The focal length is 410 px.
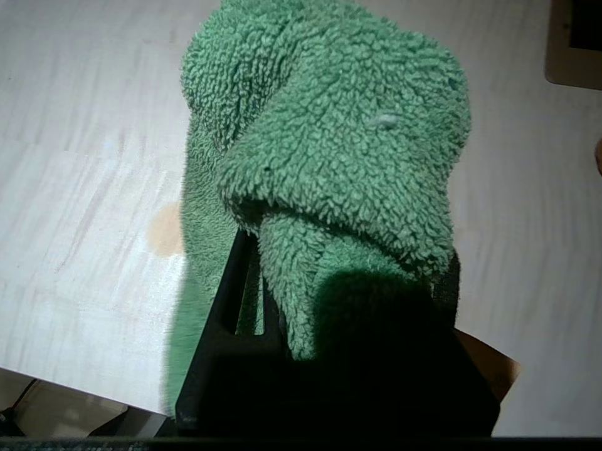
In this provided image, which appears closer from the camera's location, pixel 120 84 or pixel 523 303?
pixel 523 303

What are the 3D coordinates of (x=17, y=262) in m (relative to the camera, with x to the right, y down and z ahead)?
(-0.260, 0.034, 0.355)

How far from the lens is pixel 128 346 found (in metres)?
0.334

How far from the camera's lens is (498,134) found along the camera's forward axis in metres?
0.369

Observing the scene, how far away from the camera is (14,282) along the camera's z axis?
1.151 ft

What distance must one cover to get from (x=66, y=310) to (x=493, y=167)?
39.5cm

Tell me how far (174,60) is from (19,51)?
0.562 ft

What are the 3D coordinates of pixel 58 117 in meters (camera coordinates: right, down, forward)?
(-0.242, -0.108, 0.389)

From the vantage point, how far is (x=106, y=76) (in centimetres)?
39.8

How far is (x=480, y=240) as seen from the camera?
1.136 ft

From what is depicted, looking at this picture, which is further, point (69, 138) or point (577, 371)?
point (69, 138)

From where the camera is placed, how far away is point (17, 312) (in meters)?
0.344

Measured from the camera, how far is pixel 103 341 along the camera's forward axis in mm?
336

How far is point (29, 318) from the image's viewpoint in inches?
13.49

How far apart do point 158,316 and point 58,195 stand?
6.06 inches

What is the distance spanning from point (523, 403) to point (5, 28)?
611mm

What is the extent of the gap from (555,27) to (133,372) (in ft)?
1.620

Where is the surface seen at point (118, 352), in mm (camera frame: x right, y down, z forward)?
(-155, 108, 333)

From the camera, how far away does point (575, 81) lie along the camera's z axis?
0.378 metres

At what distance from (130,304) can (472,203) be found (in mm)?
308
